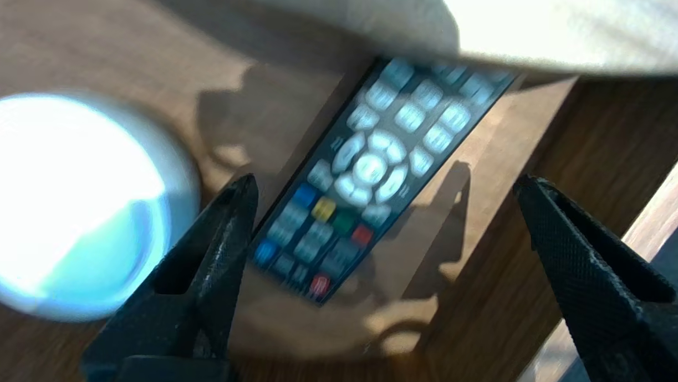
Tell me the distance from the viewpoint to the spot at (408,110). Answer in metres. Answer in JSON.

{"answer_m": 0.141}

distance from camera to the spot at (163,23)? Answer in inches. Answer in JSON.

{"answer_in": 6.0}

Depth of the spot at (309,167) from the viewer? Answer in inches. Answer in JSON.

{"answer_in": 5.9}

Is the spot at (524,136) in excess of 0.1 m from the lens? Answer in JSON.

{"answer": true}

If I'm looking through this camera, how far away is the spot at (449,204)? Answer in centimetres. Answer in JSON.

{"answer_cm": 17.0}

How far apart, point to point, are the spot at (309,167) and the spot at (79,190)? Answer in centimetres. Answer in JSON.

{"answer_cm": 8.2}

